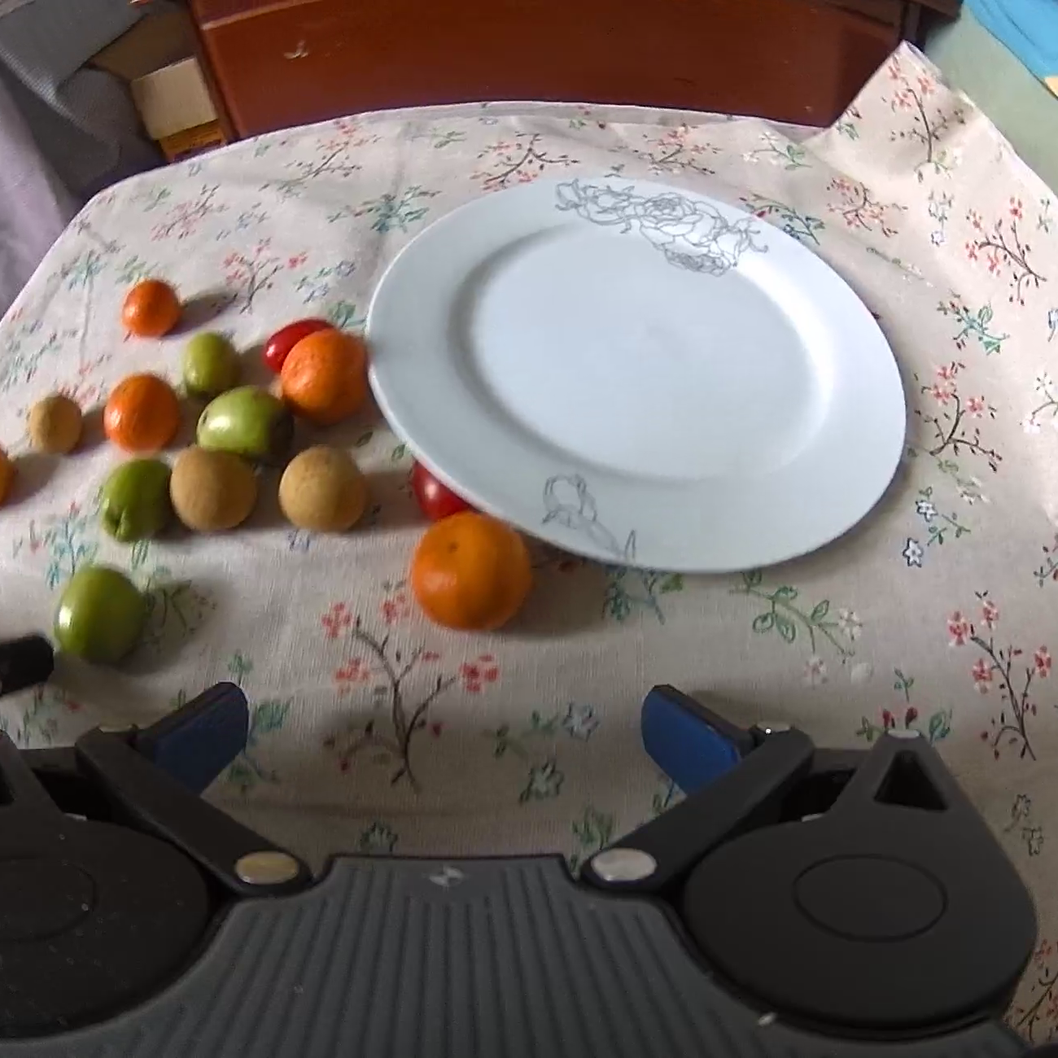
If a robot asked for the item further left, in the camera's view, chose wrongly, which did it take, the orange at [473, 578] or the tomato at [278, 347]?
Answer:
the orange
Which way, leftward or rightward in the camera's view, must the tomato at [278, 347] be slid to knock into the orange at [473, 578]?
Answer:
rightward
